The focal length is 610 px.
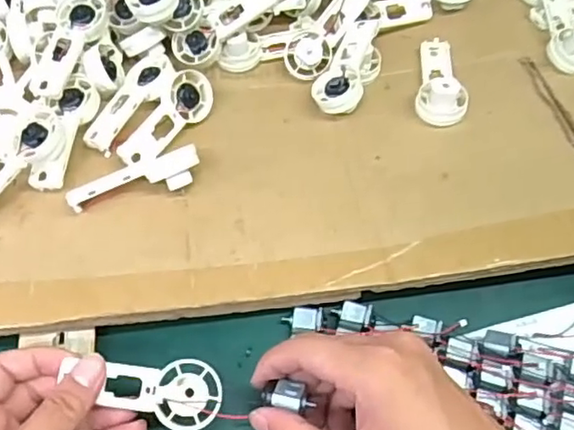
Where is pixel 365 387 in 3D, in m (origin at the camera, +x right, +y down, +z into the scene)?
(0.036, 0.080, 0.285)

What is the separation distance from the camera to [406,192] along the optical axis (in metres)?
0.45

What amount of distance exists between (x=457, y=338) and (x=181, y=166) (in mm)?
220

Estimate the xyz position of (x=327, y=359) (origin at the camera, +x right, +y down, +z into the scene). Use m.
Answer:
(0.020, 0.071, 0.303)

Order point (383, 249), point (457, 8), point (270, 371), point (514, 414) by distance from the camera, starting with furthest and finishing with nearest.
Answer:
point (457, 8) → point (383, 249) → point (514, 414) → point (270, 371)

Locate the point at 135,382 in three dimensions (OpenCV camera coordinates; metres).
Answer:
(-0.088, 0.096, 0.351)

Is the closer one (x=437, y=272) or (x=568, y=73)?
(x=437, y=272)

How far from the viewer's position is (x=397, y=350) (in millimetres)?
291

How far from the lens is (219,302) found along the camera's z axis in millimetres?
396

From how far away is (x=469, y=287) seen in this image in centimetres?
42.1

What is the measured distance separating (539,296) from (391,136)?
0.16 meters

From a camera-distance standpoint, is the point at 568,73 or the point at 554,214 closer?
the point at 554,214

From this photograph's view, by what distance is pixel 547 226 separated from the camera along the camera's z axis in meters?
0.43

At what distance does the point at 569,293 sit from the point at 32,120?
0.40 metres

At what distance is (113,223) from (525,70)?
1.193 feet

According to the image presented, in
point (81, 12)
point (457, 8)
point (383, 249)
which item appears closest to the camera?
point (383, 249)

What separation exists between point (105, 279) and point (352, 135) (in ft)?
0.72

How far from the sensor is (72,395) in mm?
330

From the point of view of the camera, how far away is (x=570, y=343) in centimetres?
41.2

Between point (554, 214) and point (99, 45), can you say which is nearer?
point (554, 214)

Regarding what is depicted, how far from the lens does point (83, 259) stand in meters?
0.41

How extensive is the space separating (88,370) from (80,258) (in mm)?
96

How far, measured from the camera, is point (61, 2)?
0.48m
